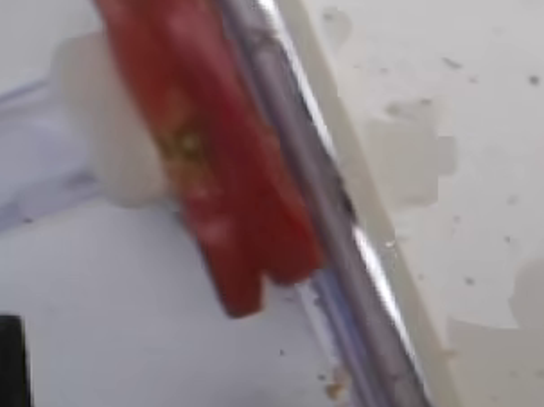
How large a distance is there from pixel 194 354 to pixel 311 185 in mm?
63

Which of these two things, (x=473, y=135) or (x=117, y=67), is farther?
(x=473, y=135)

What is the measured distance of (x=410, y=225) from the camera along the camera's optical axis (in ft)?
0.815

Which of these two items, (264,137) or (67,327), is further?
(67,327)

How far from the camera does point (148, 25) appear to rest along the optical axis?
0.597 ft

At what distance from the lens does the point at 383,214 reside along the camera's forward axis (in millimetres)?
248

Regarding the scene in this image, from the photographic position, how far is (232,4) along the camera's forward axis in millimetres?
232

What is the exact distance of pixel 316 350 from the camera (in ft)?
0.846

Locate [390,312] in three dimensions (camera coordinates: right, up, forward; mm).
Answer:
(34, -31, 251)

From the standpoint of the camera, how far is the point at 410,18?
0.778 ft

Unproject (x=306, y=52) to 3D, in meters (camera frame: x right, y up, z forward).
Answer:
(0.009, 0.041, 0.239)

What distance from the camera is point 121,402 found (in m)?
0.261

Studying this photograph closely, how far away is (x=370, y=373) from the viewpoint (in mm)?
258

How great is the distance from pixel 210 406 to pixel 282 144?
83mm

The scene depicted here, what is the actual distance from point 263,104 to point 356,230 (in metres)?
0.043

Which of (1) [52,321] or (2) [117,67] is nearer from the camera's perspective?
(2) [117,67]

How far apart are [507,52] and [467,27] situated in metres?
0.013

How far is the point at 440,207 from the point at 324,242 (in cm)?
3.5

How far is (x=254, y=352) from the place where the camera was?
258 mm

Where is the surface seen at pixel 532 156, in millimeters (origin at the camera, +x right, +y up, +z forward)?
(74, 13, 244)

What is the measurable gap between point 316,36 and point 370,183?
0.044 meters
